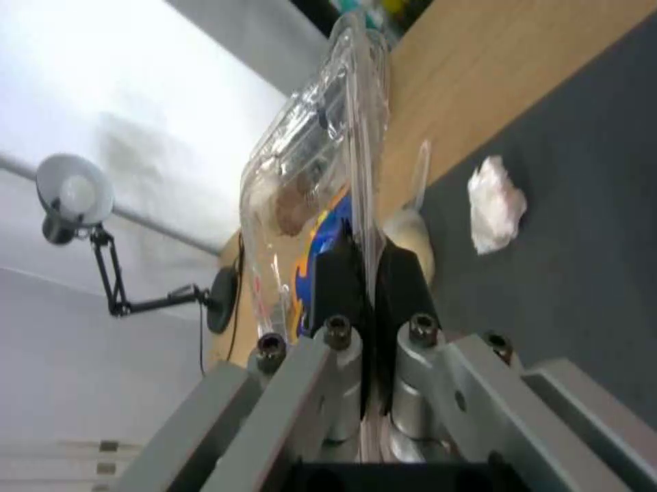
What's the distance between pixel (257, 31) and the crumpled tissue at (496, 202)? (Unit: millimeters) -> Approx. 583 mm
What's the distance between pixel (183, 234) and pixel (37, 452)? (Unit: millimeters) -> Approx. 552 mm
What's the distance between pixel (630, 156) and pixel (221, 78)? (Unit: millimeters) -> Approx. 647 mm
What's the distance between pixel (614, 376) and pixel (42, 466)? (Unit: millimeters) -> Approx. 1179 mm
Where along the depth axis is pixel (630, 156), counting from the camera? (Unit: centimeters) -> Approx. 30.6 cm
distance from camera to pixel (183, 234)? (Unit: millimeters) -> Approx. 1035 mm
